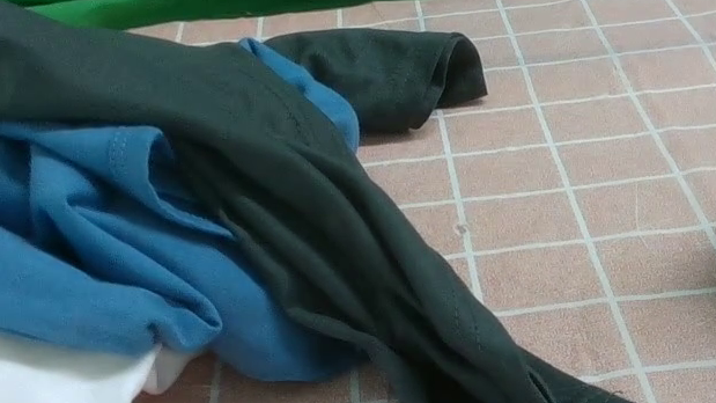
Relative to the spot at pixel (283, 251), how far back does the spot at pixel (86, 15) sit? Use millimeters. 284
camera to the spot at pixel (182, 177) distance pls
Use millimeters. 346
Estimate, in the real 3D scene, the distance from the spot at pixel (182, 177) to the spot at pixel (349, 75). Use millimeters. 162
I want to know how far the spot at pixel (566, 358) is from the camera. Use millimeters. 354
